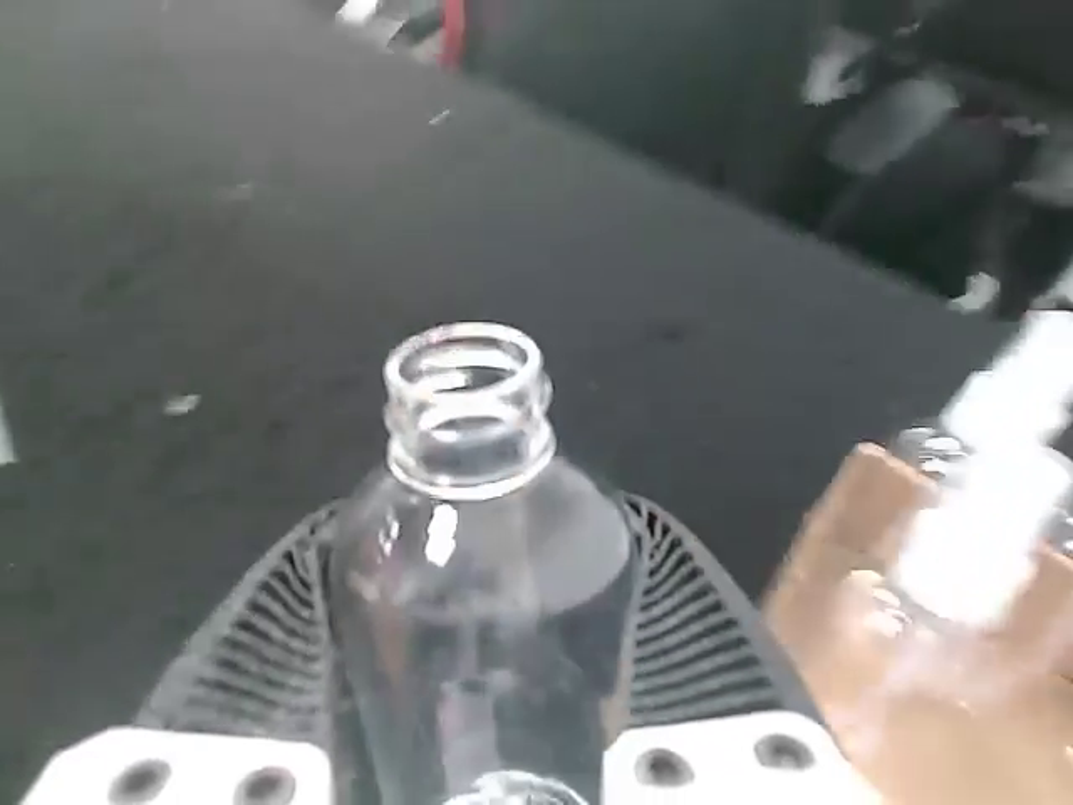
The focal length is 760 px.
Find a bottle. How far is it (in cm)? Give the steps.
Position in the image: (487, 562)
Edge pixels: (331, 564), (637, 564)
Span in pixels = 637 − 331 = 306 px
Physical span ≈ 4.3 cm
Distance = focal length × physical span ÷ span in pixels = 760 × 4.3 ÷ 306 = 10.7 cm
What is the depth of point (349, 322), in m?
0.375
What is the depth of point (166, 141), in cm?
46.1
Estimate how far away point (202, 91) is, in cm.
49.9
